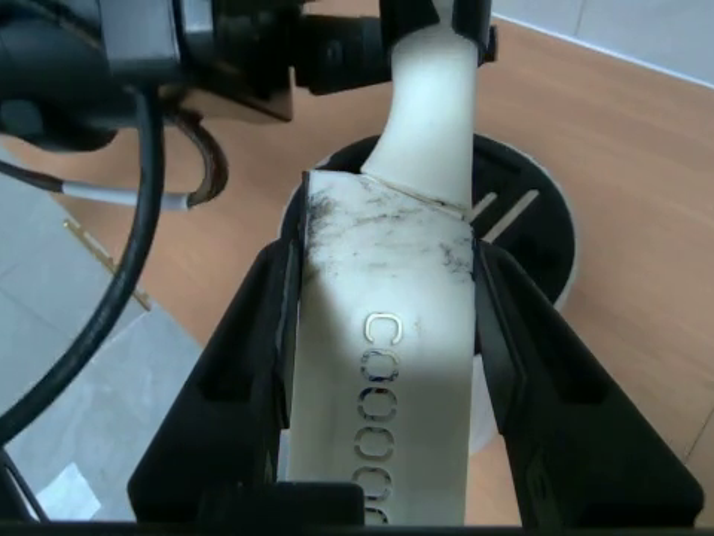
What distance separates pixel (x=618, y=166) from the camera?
55.5 cm.
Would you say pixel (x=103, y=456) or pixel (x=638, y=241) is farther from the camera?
Pixel (x=103, y=456).
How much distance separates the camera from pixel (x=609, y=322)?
44.7 cm.
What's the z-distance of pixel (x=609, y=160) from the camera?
56.1 cm.
